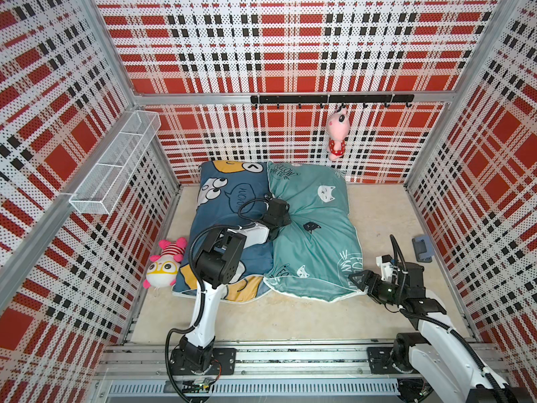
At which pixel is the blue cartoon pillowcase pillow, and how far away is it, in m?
(230, 192), 0.997 m
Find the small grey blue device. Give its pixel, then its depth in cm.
(423, 250), 96.8 cm
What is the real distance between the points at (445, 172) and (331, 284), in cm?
65.5
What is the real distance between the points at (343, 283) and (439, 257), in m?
0.489
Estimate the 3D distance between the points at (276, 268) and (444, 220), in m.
0.722
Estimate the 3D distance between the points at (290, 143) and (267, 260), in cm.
54.4
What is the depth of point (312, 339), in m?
0.805
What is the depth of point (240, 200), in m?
0.977
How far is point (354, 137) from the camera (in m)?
1.091
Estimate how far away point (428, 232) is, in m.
1.112
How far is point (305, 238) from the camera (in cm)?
92.3
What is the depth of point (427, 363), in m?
0.579
